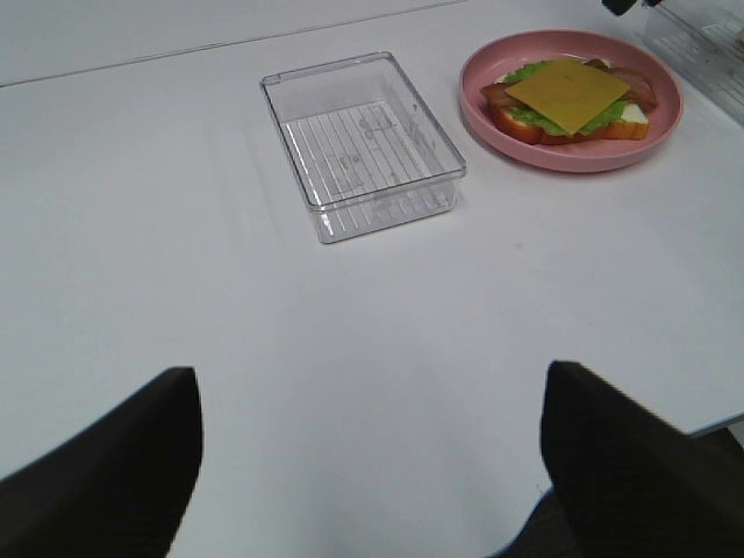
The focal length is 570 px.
**Report the longest visible dimension of the sandwich @ (559, 101). No need to be exact.**
16 centimetres

**Which of the plate @ (513, 51) and the sandwich @ (559, 101) is at the greater distance from the camera?**
the plate

